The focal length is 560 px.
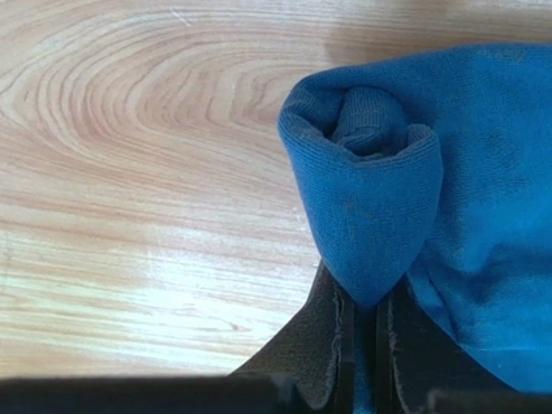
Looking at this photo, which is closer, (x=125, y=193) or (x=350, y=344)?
(x=350, y=344)

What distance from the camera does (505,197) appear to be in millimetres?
138

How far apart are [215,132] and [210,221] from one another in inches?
1.33

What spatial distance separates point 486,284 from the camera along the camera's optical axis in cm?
15.3

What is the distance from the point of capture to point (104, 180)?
0.182 metres

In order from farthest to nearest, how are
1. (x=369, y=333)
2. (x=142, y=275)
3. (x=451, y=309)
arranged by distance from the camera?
(x=142, y=275) → (x=451, y=309) → (x=369, y=333)

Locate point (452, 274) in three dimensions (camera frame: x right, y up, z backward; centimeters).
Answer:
(5.0, -1.9, -15.5)

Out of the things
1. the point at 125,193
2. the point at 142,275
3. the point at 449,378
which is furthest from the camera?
the point at 142,275

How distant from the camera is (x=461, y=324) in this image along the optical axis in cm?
16.0

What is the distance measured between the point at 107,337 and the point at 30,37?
124mm

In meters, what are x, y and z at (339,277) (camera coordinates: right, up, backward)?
(0.014, -0.015, -0.122)

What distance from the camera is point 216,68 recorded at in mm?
148

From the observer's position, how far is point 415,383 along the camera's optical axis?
70 mm

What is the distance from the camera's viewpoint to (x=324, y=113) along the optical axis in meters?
0.130

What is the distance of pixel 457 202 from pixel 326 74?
0.048 meters

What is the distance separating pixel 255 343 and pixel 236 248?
49 mm

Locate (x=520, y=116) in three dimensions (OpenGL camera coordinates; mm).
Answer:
(58, 22, -126)

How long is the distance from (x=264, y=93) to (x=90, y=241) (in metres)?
0.089

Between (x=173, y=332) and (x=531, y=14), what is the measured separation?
16.9cm

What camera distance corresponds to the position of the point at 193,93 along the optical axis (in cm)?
15.4

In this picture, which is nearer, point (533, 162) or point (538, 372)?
point (533, 162)

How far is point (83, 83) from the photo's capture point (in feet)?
0.528

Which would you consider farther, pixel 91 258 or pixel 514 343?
pixel 91 258
